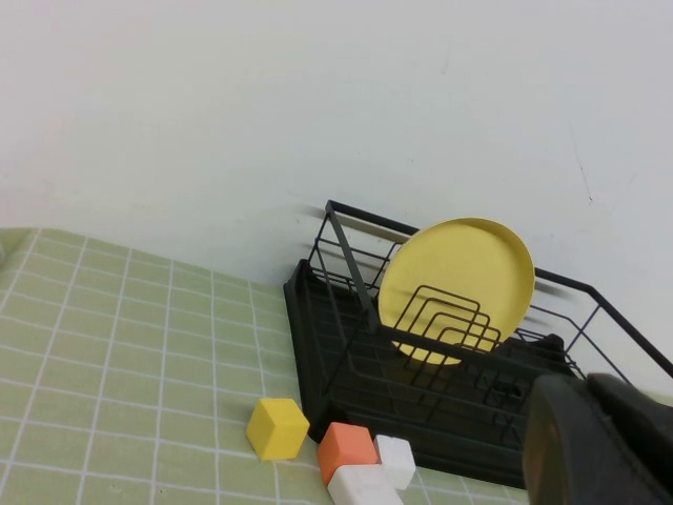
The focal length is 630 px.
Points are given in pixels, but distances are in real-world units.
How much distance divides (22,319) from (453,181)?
53.2 cm

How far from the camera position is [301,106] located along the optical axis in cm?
76.1

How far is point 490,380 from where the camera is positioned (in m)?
0.823

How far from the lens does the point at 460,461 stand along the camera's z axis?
25.08 inches

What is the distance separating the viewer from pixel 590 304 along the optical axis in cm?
95.8

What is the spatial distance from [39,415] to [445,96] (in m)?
0.566

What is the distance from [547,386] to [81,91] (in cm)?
71.7

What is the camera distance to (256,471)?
0.534 metres

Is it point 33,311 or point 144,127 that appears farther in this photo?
point 144,127

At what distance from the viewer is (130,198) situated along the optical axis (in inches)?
30.48

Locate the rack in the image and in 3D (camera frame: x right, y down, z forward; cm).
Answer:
(317,305), at (-2.0, 5.7, 80.6)

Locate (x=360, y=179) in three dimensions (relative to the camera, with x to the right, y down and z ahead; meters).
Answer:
(0.035, -0.105, 0.813)

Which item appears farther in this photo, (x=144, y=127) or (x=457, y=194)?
(x=457, y=194)

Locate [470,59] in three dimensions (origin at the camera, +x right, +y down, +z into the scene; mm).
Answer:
(166, -243, 770)

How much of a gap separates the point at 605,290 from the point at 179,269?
61.8cm

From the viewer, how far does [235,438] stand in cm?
56.3

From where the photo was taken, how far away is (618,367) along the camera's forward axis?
1.001 meters

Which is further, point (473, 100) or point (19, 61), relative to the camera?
point (473, 100)
